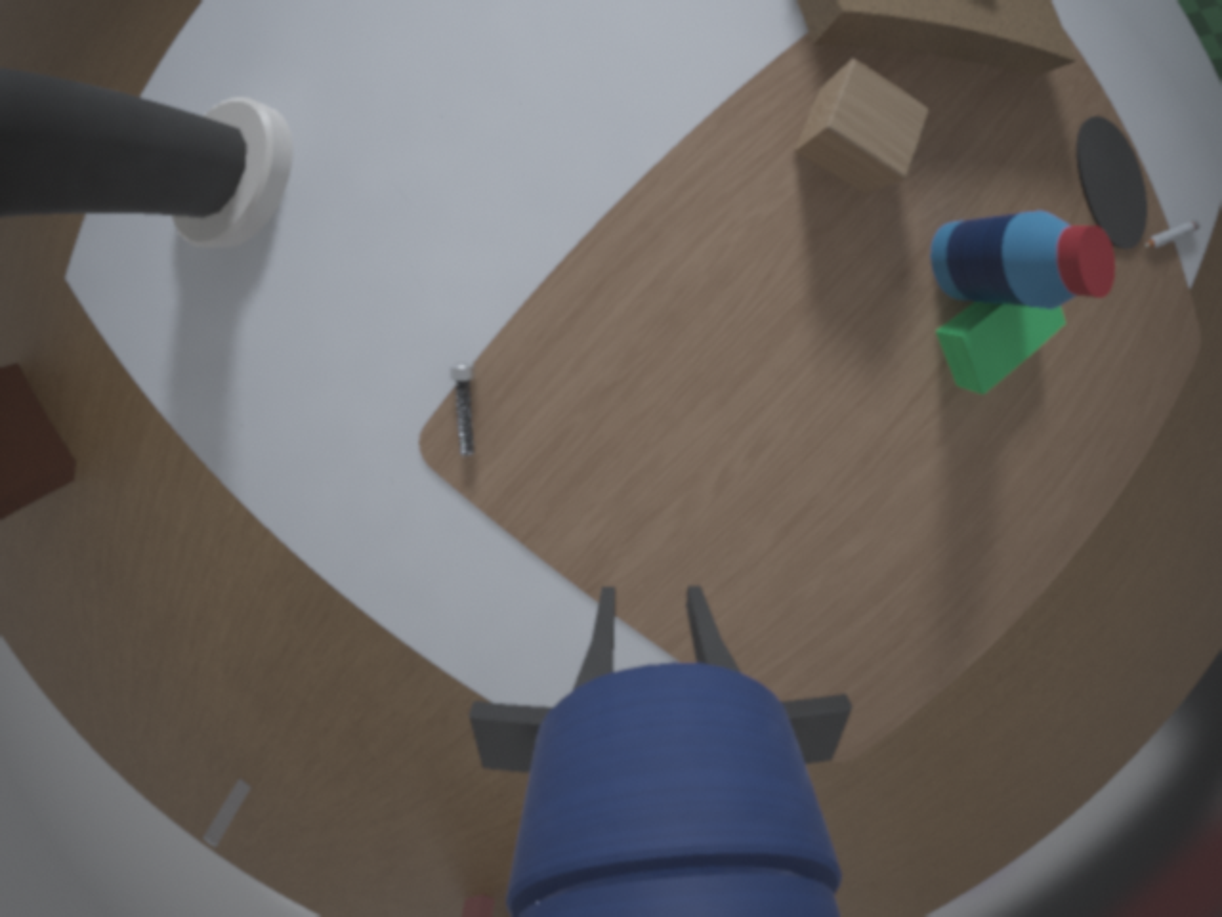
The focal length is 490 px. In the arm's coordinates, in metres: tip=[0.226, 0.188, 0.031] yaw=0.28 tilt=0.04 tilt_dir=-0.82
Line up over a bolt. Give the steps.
Bolt: pixel (464, 404)
Going straight down, the gripper lands at: (639, 495)
Gap right in the image ~ -0.085 m
Gap up in the image ~ 0.052 m
Image right, in the arm's axes = (cos(yaw), sin(yaw)) = (cos(0.28), sin(0.28)) = (0.961, 0.276)
Image up, in the arm's axes = (-sin(yaw), cos(yaw)) = (-0.276, 0.961)
Move = gap right * image right + gap up * image up = -0.085 * (0.961, 0.276) + 0.052 * (-0.276, 0.961) = (-0.096, 0.027) m
New position = tip + move = (0.226, 0.188) + (-0.096, 0.027) = (0.130, 0.215) m
Distance to move = sqrt((-0.096)**2 + 0.027**2) = 0.100 m
Lined up before moving (within 0.02 m)? 0.100 >= 0.02, so no
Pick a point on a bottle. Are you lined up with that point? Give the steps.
Bottle: pixel (1022, 260)
Going straight down, the gripper lands at: (639, 495)
Gap right in the image ~ 0.161 m
Gap up in the image ~ 0.132 m
Image right, in the arm's axes = (cos(yaw), sin(yaw)) = (cos(0.28), sin(0.28)) = (0.961, 0.276)
Image up, in the arm's axes = (-sin(yaw), cos(yaw)) = (-0.276, 0.961)
Move = gap right * image right + gap up * image up = 0.161 * (0.961, 0.276) + 0.132 * (-0.276, 0.961) = (0.118, 0.171) m
New position = tip + move = (0.226, 0.188) + (0.118, 0.171) = (0.344, 0.359) m
Distance to move = sqrt(0.118**2 + 0.171**2) = 0.208 m
Lined up (within 0.02 m)? 0.208 >= 0.02, so no
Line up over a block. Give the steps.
Block: pixel (863, 128)
Going straight down, the gripper lands at: (639, 495)
Gap right in the image ~ 0.094 m
Gap up in the image ~ 0.182 m
Image right, in the arm's axes = (cos(yaw), sin(yaw)) = (cos(0.28), sin(0.28)) = (0.961, 0.276)
Image up, in the arm's axes = (-sin(yaw), cos(yaw)) = (-0.276, 0.961)
Move = gap right * image right + gap up * image up = 0.094 * (0.961, 0.276) + 0.182 * (-0.276, 0.961) = (0.040, 0.201) m
New position = tip + move = (0.226, 0.188) + (0.040, 0.201) = (0.266, 0.389) m
Distance to move = sqrt(0.040**2 + 0.201**2) = 0.205 m
Lined up before moving (within 0.02 m)? 0.205 >= 0.02, so no
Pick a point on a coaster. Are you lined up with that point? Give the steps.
Coaster: pixel (1095, 188)
Going straight down, the gripper lands at: (639, 495)
Gap right in the image ~ 0.318 m
Gap up in the image ~ 0.216 m
Image right, in the arm's axes = (cos(yaw), sin(yaw)) = (cos(0.28), sin(0.28)) = (0.961, 0.276)
Image up, in the arm's axes = (-sin(yaw), cos(yaw)) = (-0.276, 0.961)
Move = gap right * image right + gap up * image up = 0.318 * (0.961, 0.276) + 0.216 * (-0.276, 0.961) = (0.246, 0.295) m
New position = tip + move = (0.226, 0.188) + (0.246, 0.295) = (0.472, 0.483) m
Distance to move = sqrt(0.246**2 + 0.295**2) = 0.384 m
Lined up (within 0.02 m)? 0.384 >= 0.02, so no
